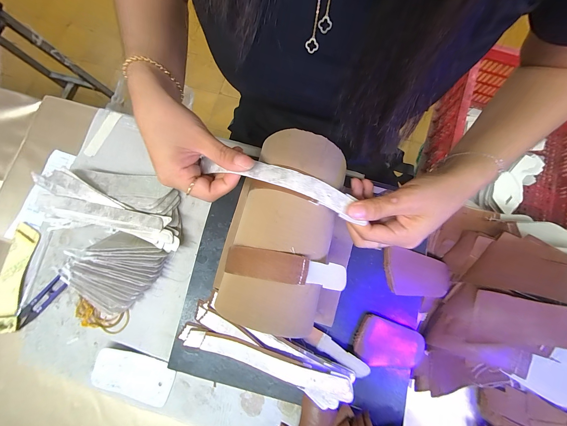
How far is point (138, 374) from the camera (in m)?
0.316
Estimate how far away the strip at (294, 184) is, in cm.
23.0
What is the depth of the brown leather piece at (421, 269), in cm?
31.9
